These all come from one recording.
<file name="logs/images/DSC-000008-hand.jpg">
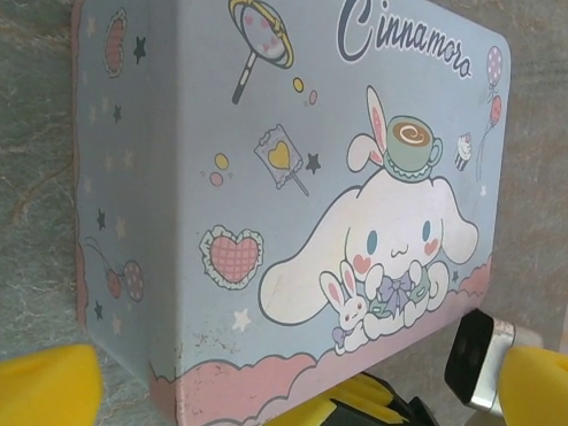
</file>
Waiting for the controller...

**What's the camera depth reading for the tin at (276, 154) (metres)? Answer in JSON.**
{"estimate_m": 0.115}

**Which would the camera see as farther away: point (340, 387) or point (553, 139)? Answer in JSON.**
{"estimate": "point (553, 139)"}

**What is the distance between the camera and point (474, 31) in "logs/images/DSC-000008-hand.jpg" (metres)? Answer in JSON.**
{"estimate_m": 0.176}

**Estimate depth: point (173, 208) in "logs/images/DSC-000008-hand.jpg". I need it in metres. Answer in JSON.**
{"estimate_m": 0.100}

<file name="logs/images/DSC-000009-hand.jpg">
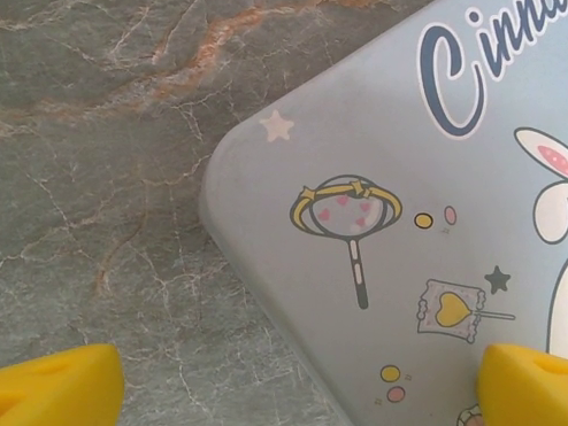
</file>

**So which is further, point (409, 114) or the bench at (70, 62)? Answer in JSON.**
{"estimate": "bench at (70, 62)"}

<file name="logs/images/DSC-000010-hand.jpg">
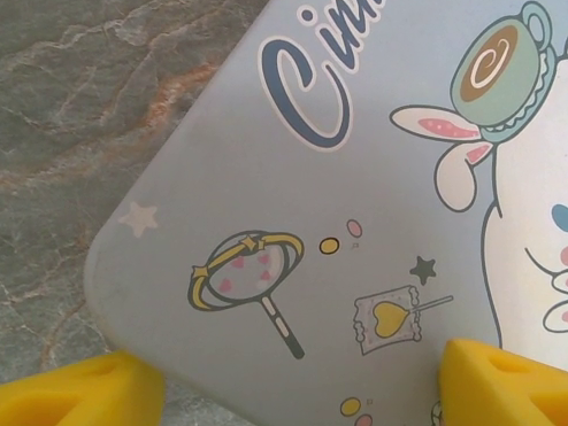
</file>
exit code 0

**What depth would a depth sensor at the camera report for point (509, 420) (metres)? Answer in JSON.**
{"estimate_m": 0.064}

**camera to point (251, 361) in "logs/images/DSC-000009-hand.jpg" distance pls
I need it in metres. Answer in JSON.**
{"estimate_m": 0.156}

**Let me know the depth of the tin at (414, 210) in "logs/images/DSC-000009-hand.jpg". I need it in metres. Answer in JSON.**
{"estimate_m": 0.090}

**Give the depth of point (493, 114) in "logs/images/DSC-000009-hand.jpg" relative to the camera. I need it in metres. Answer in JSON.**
{"estimate_m": 0.094}

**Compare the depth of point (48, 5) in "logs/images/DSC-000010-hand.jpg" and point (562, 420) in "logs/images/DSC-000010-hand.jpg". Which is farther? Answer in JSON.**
{"estimate": "point (48, 5) in \"logs/images/DSC-000010-hand.jpg\""}

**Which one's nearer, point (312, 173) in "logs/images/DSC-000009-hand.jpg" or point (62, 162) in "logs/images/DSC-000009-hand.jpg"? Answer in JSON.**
{"estimate": "point (312, 173) in \"logs/images/DSC-000009-hand.jpg\""}

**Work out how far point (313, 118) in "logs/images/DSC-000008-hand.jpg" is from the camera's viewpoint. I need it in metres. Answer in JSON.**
{"estimate_m": 0.122}

